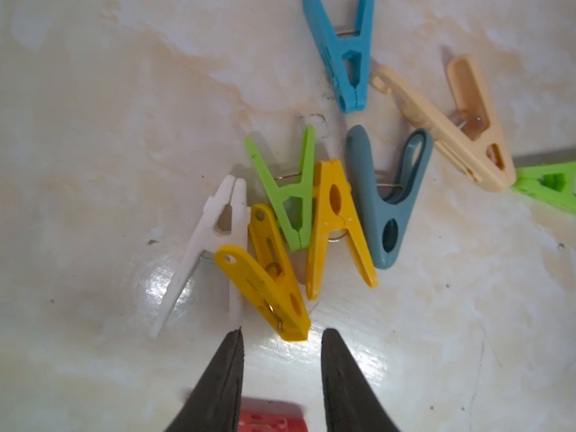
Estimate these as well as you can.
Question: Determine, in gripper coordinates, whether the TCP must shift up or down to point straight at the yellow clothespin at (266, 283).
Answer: up

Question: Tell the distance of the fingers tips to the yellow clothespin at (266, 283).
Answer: 0.023 meters

